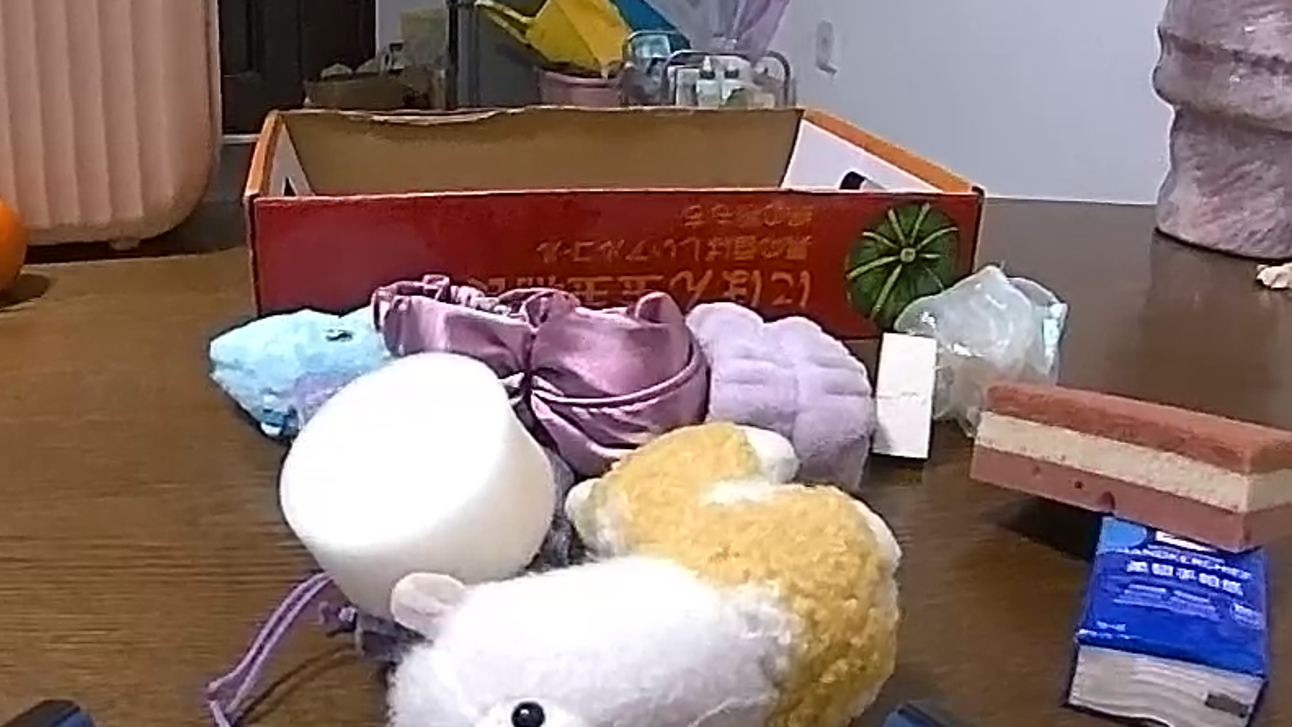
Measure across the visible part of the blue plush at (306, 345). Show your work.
Actual size ≈ 5.0 cm
Edge pixels: (235, 401), (348, 314)
Size in the image = √((348 - 235)² + (401 - 314)²) = 143 px
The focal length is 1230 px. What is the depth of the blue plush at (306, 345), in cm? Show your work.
Depth = focal length × actual size / size in the image = 1230 × 5.0 / 143 = 43.0 cm
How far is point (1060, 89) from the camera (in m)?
1.288
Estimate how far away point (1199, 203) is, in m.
0.720
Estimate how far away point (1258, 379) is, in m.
0.503
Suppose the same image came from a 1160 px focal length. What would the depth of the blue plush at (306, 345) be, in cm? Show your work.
Depth = focal length × actual size / size in the image = 1160 × 5.0 / 143 = 40.6 cm
